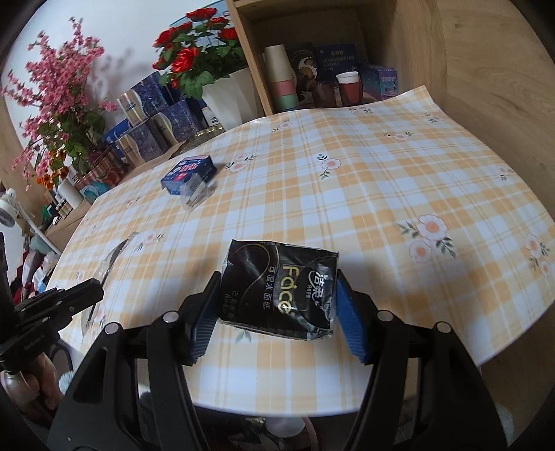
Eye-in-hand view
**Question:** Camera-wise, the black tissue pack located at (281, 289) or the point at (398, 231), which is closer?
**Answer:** black tissue pack located at (281, 289)

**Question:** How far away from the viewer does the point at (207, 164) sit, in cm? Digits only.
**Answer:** 38.1

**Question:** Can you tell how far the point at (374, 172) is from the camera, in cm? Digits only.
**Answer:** 27.7

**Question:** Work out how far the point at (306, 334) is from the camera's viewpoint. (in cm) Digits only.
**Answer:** 9.4

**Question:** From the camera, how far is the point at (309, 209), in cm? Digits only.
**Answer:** 26.3

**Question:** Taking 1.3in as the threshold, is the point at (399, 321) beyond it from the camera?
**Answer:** yes

